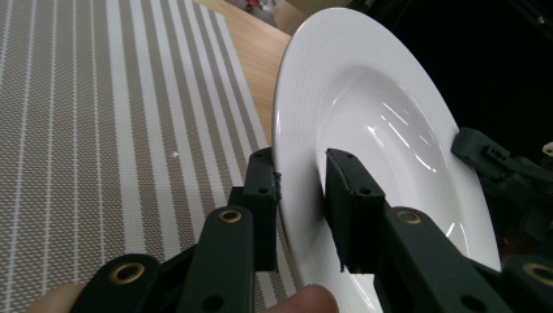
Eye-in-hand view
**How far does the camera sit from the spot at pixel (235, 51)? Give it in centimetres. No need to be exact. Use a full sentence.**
The range from the camera to the spot at pixel (235, 51) is 37 cm.

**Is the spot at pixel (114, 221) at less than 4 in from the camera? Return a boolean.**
false

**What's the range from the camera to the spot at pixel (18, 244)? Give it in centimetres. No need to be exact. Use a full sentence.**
Seen from the camera, the spot at pixel (18, 244) lies at a depth of 14 cm.

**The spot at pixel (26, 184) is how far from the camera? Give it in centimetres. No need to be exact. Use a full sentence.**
Looking through the camera, the spot at pixel (26, 184) is about 15 cm away.

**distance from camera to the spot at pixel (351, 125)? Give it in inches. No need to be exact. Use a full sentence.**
Measured from the camera, the spot at pixel (351, 125) is 7 in away.

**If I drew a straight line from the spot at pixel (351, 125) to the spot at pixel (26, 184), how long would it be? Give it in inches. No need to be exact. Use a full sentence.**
The vector from the spot at pixel (351, 125) to the spot at pixel (26, 184) has a length of 7 in.

